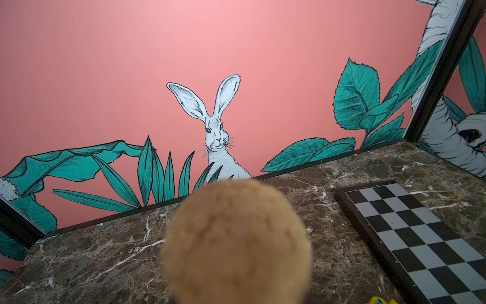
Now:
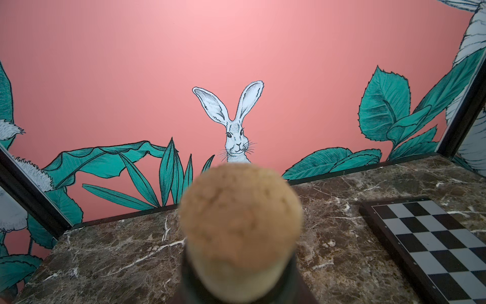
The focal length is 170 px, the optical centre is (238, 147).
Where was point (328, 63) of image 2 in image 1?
[302, 55]
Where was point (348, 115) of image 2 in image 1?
[323, 107]
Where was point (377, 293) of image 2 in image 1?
[348, 272]
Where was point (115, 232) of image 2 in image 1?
[93, 237]
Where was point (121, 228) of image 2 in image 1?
[100, 232]
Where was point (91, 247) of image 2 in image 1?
[67, 255]
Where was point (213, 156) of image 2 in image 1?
[193, 152]
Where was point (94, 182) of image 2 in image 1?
[66, 186]
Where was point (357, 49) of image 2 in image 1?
[329, 41]
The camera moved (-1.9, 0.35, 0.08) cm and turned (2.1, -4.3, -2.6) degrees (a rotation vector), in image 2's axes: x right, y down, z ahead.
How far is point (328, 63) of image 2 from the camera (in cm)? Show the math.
Same point in image 1: (302, 55)
Lens distortion: small, but non-square pixels can throw off triangulation
Depth by eye: about 40.1 cm
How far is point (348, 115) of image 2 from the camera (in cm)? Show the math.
Same point in image 1: (323, 107)
Lens distortion: small
Corrected for the turn = (323, 107) rotated by (-2.1, 4.3, 2.6) degrees = (341, 116)
Parallax in x = 341 - 348 = -7 px, too small to triangulate
Depth by eye: about 47.3 cm
